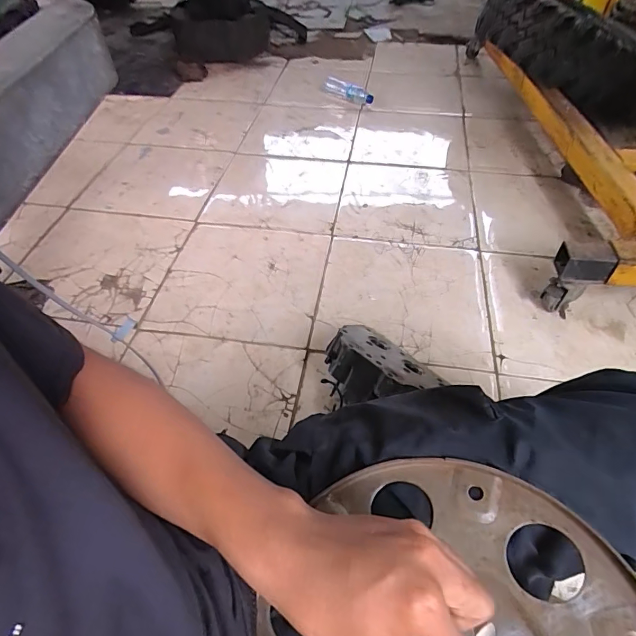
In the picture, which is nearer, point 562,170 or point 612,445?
point 612,445

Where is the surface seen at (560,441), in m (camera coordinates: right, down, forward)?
(0.187, 0.095, 0.328)

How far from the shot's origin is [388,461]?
0.35 meters

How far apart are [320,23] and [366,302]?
5.593 feet

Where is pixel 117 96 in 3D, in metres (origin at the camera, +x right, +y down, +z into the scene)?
(-0.777, -0.861, 1.649)

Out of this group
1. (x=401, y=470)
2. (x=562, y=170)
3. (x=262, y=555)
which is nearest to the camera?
(x=262, y=555)

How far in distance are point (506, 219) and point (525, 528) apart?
117.4cm

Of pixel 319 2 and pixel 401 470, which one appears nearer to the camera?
pixel 401 470

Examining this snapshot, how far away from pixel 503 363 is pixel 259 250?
26.92 inches

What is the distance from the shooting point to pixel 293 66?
187.3 centimetres

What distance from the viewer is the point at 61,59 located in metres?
0.53

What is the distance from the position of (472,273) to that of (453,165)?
527 millimetres

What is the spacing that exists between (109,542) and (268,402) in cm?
64.1

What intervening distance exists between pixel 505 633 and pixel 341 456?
0.16 meters

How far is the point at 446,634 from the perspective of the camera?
0.738 feet

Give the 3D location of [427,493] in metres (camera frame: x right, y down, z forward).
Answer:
(0.085, 0.137, 0.331)

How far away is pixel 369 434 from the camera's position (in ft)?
1.25

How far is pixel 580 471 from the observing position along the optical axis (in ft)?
1.02

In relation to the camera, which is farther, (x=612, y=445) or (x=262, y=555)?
(x=612, y=445)

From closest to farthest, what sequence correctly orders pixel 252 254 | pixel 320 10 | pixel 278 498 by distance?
pixel 278 498 < pixel 252 254 < pixel 320 10

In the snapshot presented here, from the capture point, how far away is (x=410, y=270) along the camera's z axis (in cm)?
111.1

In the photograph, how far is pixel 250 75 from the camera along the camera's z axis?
5.926 ft

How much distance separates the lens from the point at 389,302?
3.328 ft
